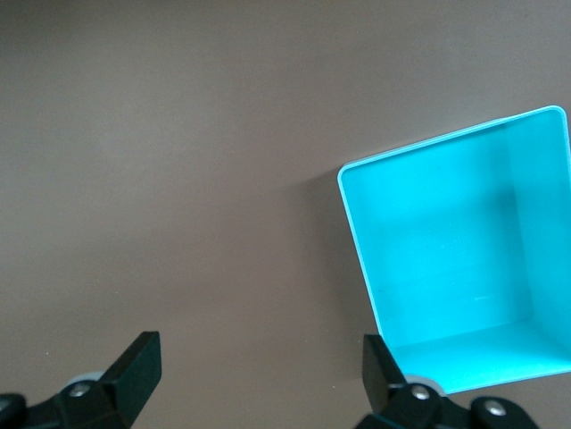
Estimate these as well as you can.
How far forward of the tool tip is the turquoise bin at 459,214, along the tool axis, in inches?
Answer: About 12.6 in along the axis.
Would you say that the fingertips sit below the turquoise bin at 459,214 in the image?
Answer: Yes.
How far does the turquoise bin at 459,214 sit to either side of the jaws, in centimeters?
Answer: Probably 25.4 cm right.
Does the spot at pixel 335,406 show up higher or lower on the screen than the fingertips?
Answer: In the frame, the spot at pixel 335,406 appears lower than the fingertips.
